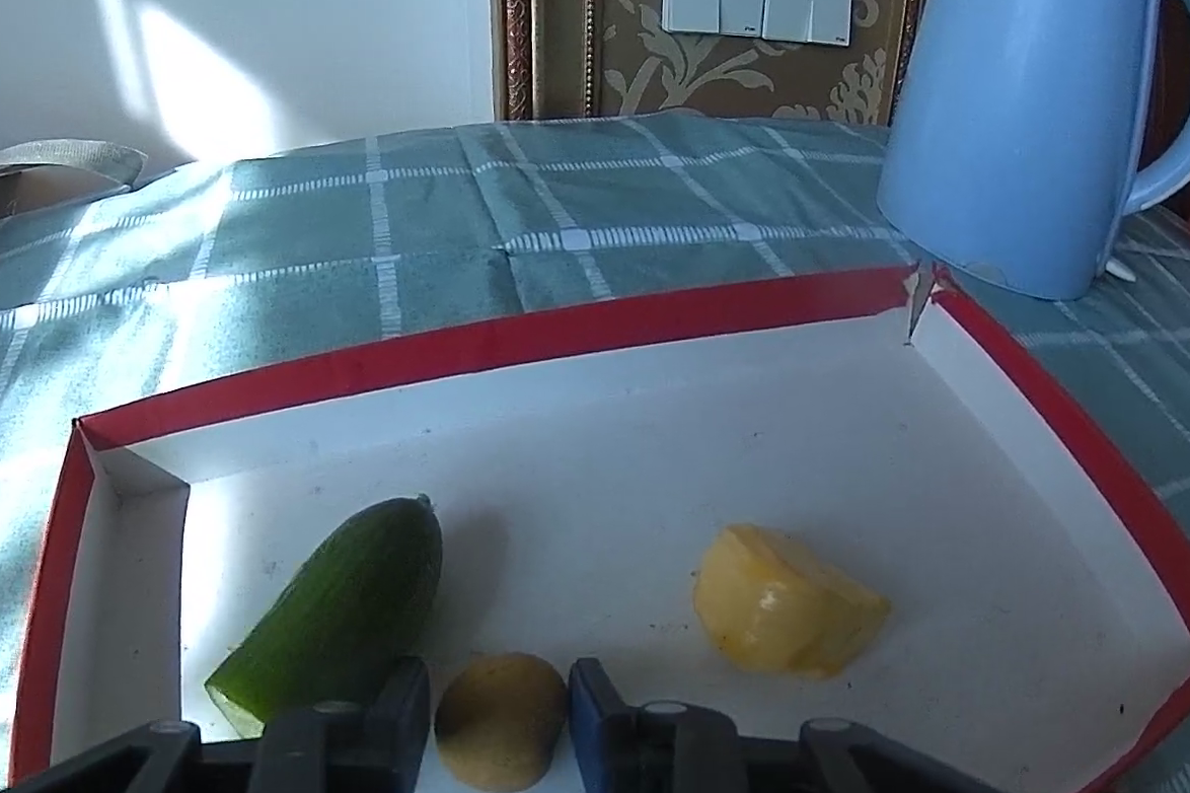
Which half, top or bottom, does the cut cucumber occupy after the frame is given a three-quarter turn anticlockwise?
top
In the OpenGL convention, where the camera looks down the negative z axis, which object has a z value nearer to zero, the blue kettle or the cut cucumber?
the cut cucumber
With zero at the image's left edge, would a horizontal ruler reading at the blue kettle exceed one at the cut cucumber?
yes
